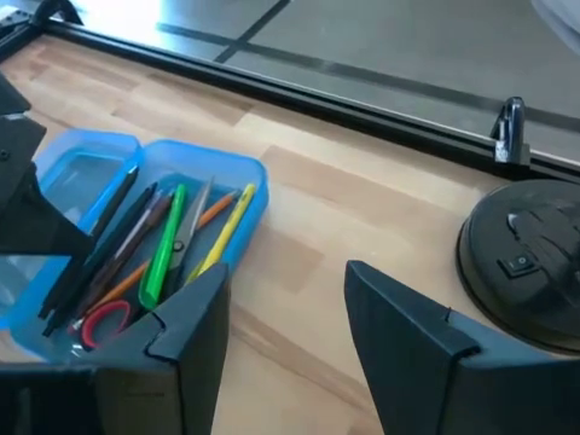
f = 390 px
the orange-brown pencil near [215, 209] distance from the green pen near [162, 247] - 61 millimetres.
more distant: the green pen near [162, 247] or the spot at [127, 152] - The spot at [127, 152].
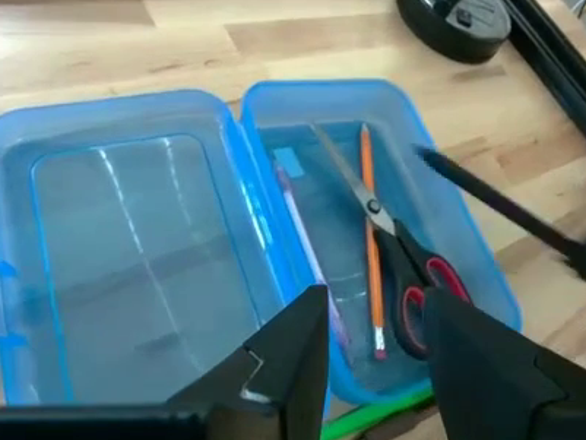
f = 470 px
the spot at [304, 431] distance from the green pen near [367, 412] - 233 millimetres.
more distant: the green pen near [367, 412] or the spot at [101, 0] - The spot at [101, 0].
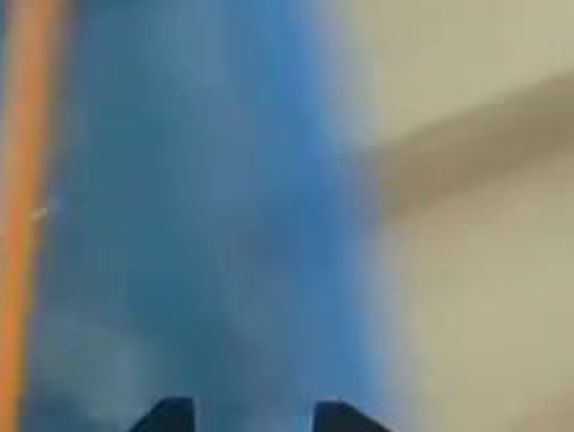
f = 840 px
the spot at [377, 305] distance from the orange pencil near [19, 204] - 81 millimetres.
